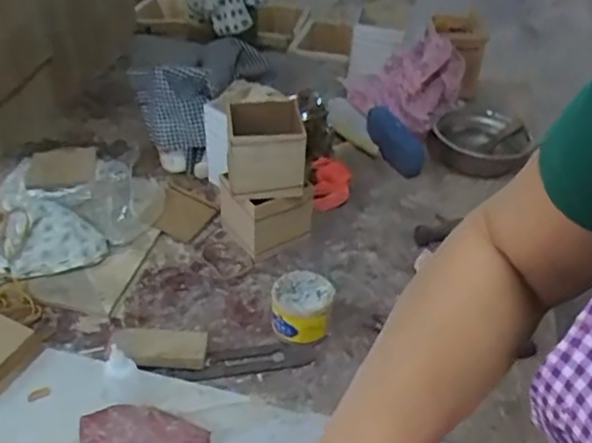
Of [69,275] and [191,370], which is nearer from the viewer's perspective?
[191,370]

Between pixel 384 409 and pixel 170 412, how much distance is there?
383mm

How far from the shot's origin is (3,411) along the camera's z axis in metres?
0.66

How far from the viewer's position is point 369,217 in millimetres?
971

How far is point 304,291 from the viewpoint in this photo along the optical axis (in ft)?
2.60

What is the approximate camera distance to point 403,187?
1.04 m

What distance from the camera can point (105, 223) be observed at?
2.988 ft

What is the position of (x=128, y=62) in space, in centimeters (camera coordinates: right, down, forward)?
(-37.3, -35.4, 135.9)

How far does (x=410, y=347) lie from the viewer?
1.196 ft

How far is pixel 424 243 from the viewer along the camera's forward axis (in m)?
0.90

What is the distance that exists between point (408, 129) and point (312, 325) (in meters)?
0.50

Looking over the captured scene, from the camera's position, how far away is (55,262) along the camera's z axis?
0.83m

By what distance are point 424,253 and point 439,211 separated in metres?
0.12

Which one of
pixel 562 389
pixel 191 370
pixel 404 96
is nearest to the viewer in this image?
pixel 562 389

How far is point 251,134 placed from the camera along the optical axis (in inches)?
30.66

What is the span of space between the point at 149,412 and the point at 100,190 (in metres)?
0.39

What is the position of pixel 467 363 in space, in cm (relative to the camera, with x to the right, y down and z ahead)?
(10.1, 8.4, 36.3)

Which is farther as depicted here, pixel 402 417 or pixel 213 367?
pixel 213 367

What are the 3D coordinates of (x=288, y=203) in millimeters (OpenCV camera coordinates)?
(-11, -25, 847)

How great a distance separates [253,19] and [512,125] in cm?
55.8

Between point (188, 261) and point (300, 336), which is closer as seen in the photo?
point (300, 336)

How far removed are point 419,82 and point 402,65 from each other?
0.04 meters

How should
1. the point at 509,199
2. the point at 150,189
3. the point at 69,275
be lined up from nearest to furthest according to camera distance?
the point at 509,199
the point at 69,275
the point at 150,189
